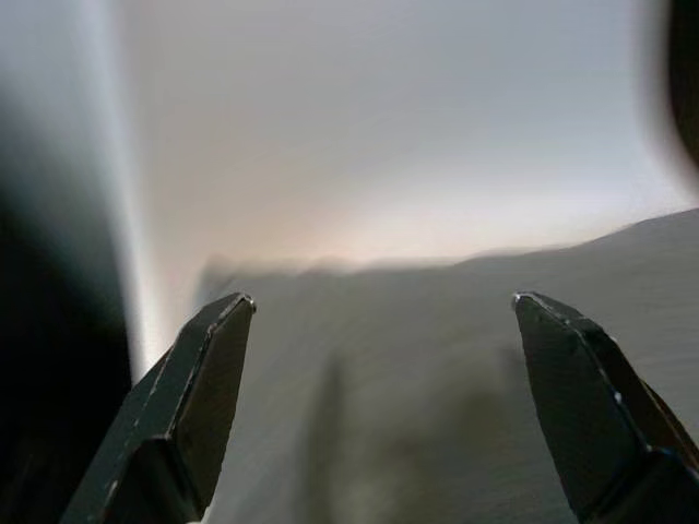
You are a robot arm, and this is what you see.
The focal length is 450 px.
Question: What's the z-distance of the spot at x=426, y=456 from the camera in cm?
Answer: 15.4 cm

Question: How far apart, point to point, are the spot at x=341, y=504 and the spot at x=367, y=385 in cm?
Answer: 4.2 cm

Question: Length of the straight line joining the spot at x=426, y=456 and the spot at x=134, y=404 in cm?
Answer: 11.1 cm

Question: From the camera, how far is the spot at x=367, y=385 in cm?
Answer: 17.2 cm

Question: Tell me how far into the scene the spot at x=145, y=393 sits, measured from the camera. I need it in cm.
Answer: 7.3 cm

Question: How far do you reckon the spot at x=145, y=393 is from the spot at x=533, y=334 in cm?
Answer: 8.3 cm

